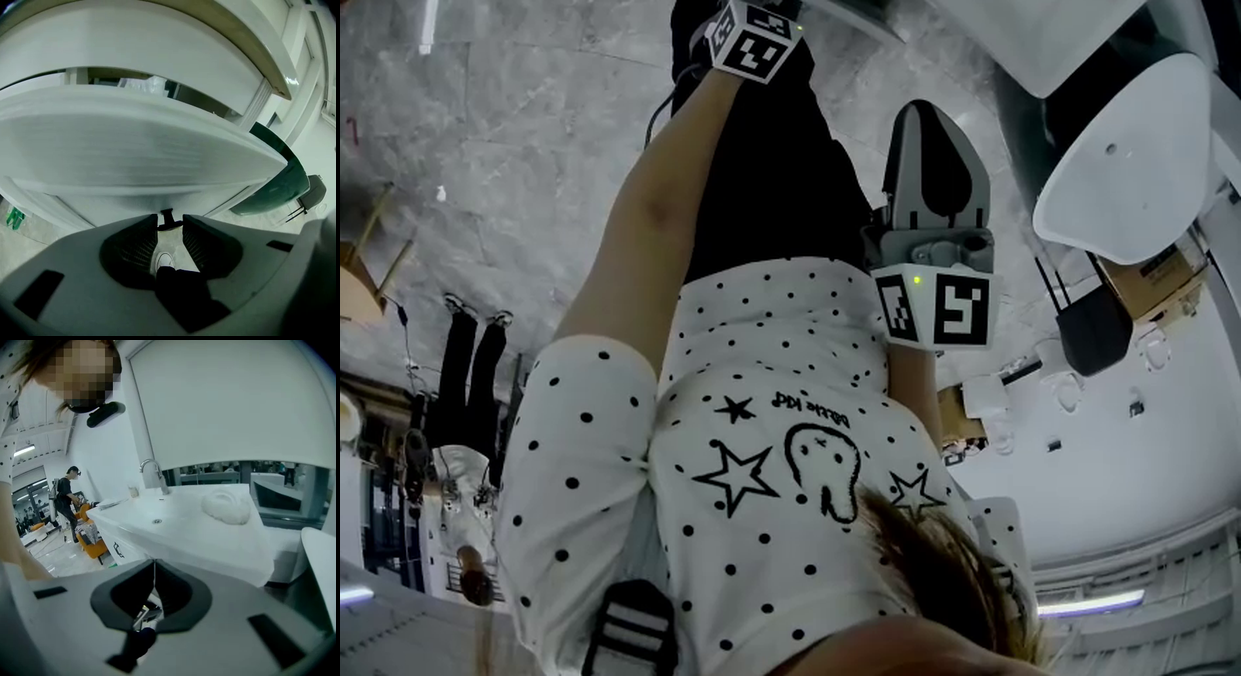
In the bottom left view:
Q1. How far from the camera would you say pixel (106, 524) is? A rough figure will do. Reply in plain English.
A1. About 395 millimeters from the camera.

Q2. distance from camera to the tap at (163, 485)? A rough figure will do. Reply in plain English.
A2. About 628 millimeters.

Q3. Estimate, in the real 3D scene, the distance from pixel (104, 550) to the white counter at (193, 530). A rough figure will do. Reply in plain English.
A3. Just about 1174 millimeters.

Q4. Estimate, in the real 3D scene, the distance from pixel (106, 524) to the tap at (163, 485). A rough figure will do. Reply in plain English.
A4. It's about 404 millimeters.

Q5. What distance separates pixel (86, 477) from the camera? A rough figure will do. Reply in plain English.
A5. 1731 millimeters from the camera.

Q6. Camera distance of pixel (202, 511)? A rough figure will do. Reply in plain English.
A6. Maybe 396 millimeters.

